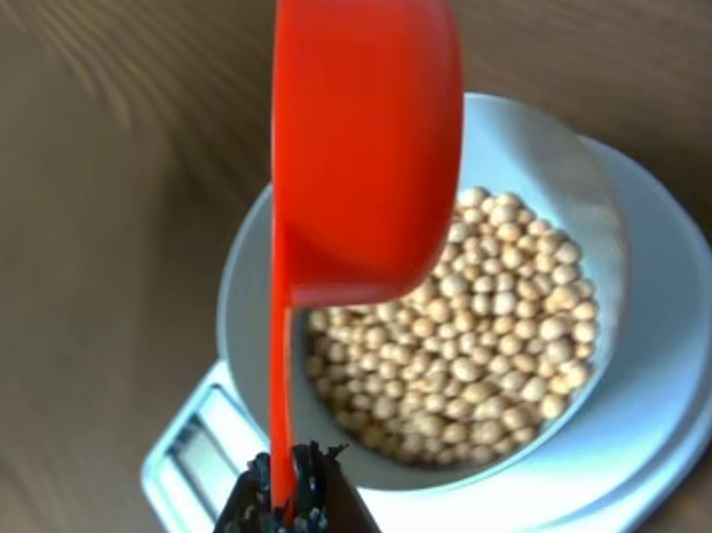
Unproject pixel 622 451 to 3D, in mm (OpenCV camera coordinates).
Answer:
(72, 51, 187)

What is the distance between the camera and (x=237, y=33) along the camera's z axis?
39.9 centimetres

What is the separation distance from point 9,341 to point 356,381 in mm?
277

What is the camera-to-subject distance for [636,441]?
0.613ft

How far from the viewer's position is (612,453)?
18.7 centimetres

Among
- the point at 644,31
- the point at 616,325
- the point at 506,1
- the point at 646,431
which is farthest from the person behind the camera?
the point at 506,1

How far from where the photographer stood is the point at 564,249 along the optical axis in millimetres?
204

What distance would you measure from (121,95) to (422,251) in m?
0.38

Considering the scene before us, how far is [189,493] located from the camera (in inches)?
10.45

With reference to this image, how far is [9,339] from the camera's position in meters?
0.39

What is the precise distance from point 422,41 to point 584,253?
113 mm

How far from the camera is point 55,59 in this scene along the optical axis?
0.49 m

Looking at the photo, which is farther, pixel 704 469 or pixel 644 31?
pixel 644 31

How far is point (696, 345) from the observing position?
190 millimetres

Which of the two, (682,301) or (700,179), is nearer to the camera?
(682,301)

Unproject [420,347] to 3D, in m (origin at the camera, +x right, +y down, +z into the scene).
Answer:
(0.019, 0.026, 0.209)

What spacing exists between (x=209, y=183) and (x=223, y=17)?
12.5 cm

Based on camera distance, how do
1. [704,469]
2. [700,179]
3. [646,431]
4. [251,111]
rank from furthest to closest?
[251,111], [700,179], [704,469], [646,431]

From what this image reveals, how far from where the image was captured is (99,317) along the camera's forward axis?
356 mm

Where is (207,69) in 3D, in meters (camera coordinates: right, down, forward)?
(-0.093, -0.122, 0.398)

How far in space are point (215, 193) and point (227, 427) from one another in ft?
0.46

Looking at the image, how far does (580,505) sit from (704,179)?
0.13 m

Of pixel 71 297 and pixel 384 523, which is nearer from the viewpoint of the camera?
pixel 384 523
